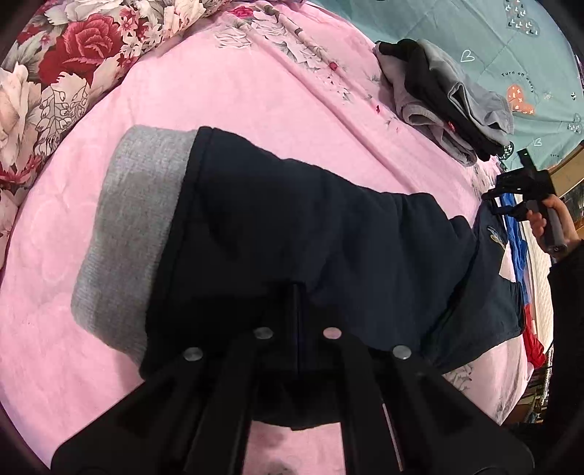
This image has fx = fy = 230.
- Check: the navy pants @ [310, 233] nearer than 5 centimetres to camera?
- No
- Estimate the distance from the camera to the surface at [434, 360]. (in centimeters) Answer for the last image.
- 13.9 centimetres
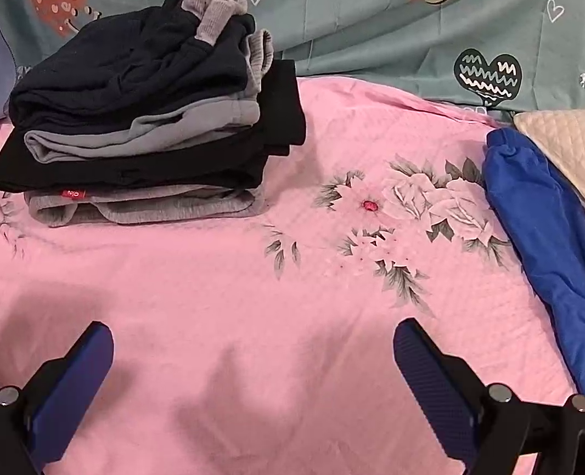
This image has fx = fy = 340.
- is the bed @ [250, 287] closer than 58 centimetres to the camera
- Yes
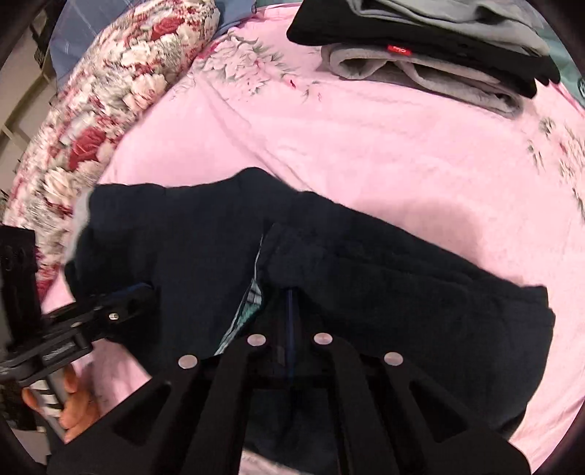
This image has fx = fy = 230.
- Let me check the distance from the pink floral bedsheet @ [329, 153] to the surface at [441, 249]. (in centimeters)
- 12.2 centimetres
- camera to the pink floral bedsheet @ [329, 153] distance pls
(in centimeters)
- 18.7 centimetres
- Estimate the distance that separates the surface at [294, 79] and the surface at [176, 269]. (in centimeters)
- 25.6 centimetres
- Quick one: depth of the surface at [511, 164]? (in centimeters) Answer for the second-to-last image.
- 36.1 centimetres
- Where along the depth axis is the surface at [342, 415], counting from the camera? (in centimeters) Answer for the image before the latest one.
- 19.5 centimetres
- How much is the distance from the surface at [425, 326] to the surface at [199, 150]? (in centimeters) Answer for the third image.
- 27.6 centimetres
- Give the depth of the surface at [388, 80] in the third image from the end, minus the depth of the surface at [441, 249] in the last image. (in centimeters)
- 18.1 centimetres
